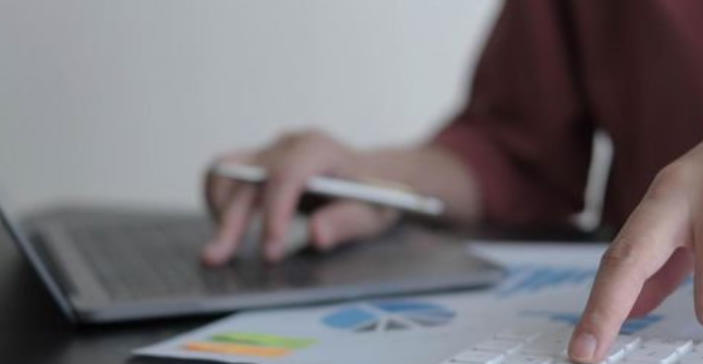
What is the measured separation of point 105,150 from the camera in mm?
2811

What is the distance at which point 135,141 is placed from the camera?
2.83 metres

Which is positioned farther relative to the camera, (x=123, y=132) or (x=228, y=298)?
(x=123, y=132)

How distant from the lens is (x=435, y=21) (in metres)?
2.95

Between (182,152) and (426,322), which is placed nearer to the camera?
(426,322)

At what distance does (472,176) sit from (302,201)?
0.23 metres

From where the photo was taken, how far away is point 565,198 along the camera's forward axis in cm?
129

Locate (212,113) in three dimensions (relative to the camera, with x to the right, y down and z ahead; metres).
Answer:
(-0.31, -0.15, 2.86)

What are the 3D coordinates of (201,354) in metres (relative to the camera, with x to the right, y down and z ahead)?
(-0.08, 0.09, 0.67)

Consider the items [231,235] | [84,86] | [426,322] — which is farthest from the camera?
[84,86]

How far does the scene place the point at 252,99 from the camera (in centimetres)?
288

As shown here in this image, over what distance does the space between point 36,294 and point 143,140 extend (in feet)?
6.52

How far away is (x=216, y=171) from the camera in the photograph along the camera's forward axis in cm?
103

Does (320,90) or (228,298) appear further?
(320,90)

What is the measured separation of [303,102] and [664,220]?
92.8 inches

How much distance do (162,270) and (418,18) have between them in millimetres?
2122

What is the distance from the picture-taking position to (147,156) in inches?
112

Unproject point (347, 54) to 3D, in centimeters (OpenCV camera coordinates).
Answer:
(-1, -29, 290)

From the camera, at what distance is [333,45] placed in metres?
2.89

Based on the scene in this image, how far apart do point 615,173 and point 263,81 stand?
1736 millimetres

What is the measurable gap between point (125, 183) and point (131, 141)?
10 cm

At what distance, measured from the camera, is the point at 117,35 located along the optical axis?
2.76 m

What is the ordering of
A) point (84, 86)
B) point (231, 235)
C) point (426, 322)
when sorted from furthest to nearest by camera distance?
point (84, 86), point (231, 235), point (426, 322)
